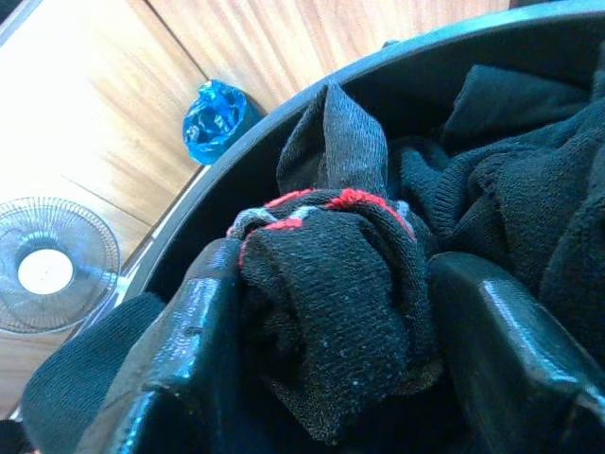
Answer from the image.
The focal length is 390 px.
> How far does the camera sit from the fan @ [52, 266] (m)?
0.842 m.
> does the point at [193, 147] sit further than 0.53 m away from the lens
Yes.
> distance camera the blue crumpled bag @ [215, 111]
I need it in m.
1.106 m.
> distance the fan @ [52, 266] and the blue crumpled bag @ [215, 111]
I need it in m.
0.579 m.
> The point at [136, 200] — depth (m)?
1.151 m.
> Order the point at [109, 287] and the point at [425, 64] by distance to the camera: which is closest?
The point at [425, 64].
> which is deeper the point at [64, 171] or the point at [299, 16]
The point at [64, 171].
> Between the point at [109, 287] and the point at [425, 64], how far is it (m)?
0.991 m.
